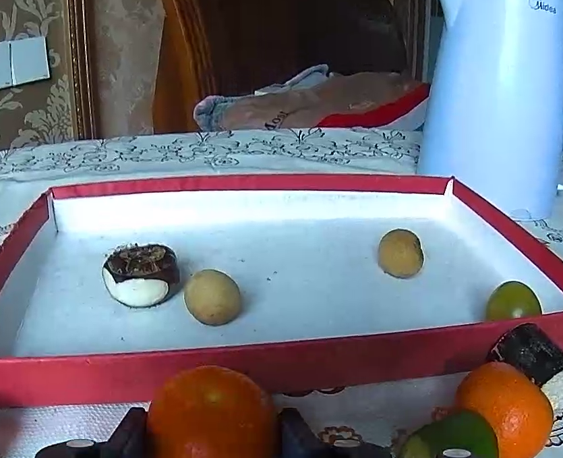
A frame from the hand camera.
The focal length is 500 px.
the green tomato at column 513, row 302 to the wooden chair at column 272, row 39 straight line = 142.1 cm
far object the spot at pixel column 59, row 357 vs the wooden chair at column 272, row 39 = The wooden chair at column 272, row 39
the green tomato at column 513, row 302 z-depth = 24.0 cm
the red tray at column 218, row 351 distance from viewpoint = 18.7 cm
camera range to the spot at pixel column 522, row 146 = 42.7 cm
the spot at pixel column 280, row 425 observed depth = 13.3 cm
depth reading for the spot at pixel column 357, row 215 = 39.1 cm
Euclidean the red tray at column 218, row 351–the spot at pixel column 343, row 366 = 5.5 cm
